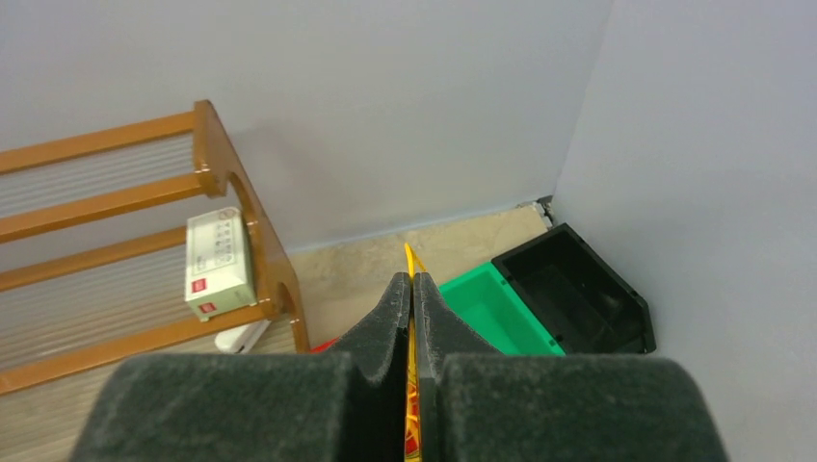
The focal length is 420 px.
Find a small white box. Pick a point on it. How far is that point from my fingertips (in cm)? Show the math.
Where the fingertips would meet: at (411, 280), depth ≈ 15.0 cm
Small white box: at (220, 291), depth ≈ 37.6 cm
Ahead = object depth − fingertip depth = 37.6 − 15.0 = 22.6 cm
Right of the fingertips ≈ -17.5 cm
Down from the fingertips ≈ 3.3 cm
Straight-line distance = √(ahead² + right² + down²) = √(22.6² + (-17.5)² + 3.3²) = 28.8 cm
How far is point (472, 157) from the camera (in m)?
0.583
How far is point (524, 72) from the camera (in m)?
0.495
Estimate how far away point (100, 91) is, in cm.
40.0
